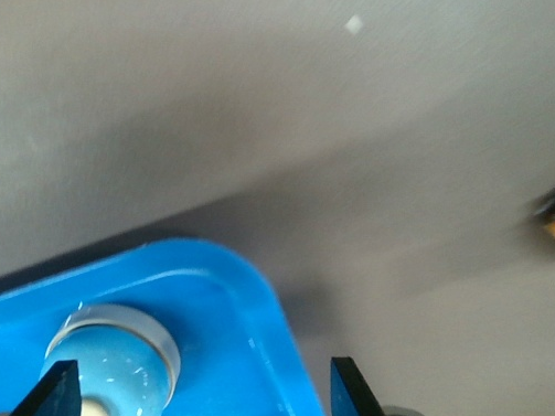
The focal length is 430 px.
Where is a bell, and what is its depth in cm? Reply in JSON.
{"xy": [110, 374], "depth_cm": 18.0}
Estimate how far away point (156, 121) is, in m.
0.174
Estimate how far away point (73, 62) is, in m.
0.168
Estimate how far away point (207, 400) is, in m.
0.225
